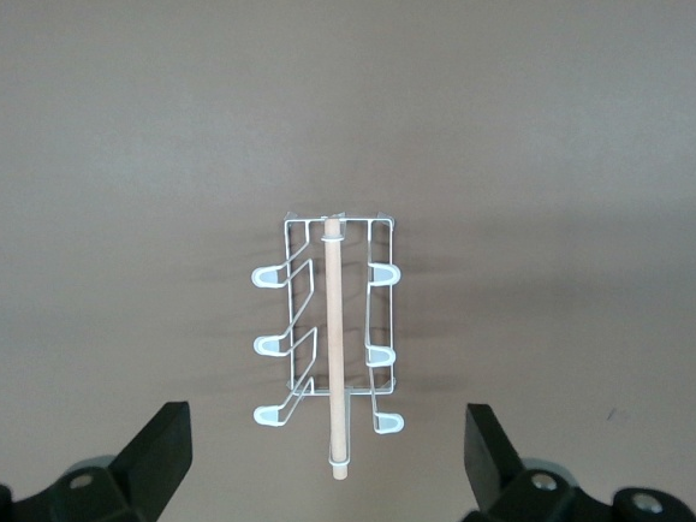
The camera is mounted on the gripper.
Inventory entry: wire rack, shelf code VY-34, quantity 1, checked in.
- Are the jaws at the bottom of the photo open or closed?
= Wide open
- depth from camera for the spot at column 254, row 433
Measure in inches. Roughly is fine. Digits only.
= 25
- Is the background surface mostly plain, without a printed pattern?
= Yes, the background is a mostly plain surface.
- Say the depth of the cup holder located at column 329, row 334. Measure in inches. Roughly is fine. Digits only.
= 17
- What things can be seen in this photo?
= A white wire rack with looped hooks and a pale wooden rod, and two black gripper fingers, against a greyish-brown surface.
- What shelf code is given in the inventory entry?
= VY-34
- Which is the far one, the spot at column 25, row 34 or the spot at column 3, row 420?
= spot at column 3, row 420
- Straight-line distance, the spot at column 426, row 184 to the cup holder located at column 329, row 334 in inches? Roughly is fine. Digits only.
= 10
